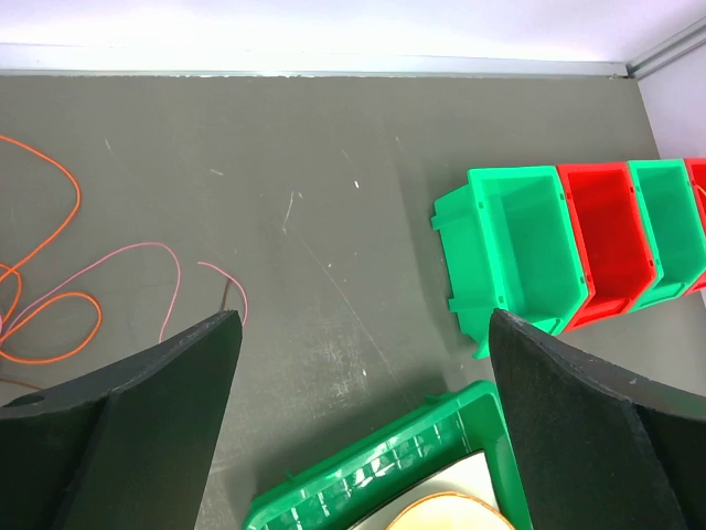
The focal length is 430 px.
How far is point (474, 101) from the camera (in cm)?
53.0
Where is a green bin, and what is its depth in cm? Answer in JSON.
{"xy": [503, 225], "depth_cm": 51.0}
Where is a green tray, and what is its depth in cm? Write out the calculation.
Pixel: (665, 190)
Edge pixels: (665, 160), (669, 299)
Size in the image = sqrt((669 - 665)^2 + (299 - 160)^2) = 139 px
Physical size: about 18.0 cm
Distance = focal length * physical size / size in the image = 430 * 18.0 / 139 = 55.7 cm
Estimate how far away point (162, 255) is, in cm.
35.3
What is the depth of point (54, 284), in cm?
31.9
